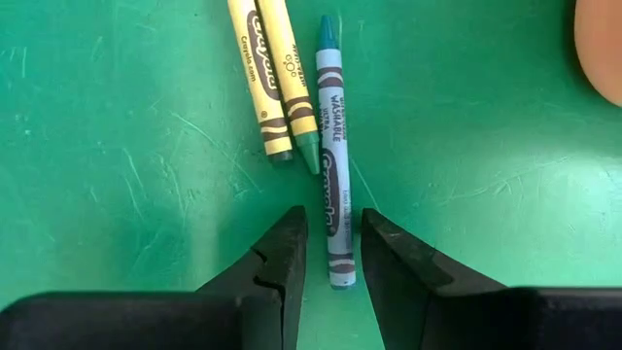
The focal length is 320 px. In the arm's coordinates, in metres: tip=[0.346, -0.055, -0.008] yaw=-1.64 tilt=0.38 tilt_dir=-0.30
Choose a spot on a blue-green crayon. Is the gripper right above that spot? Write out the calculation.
Blue-green crayon: pixel (331, 175)
Spot straight below the gripper: (338, 228)
Gap right in the image ≈ -0.004 m
Gap up in the image ≈ 0.018 m
Image right, in the arm's axes = (cos(yaw), sin(yaw)) = (cos(-1.64), sin(-1.64)) = (-0.069, -0.998)
Image up, in the arm's axes = (-sin(yaw), cos(yaw)) = (0.998, -0.069)
Move = gap right * image right + gap up * image up = -0.004 * (-0.069, -0.998) + 0.018 * (0.998, -0.069) = (0.018, 0.003) m
Target = tip + move = (0.346, -0.055) + (0.018, 0.003) = (0.364, -0.052) m
Distance to move = sqrt(0.018^2 + 0.003^2) = 0.018 m
Lined up (within 0.02 m)? 0.018 < 0.02, so yes
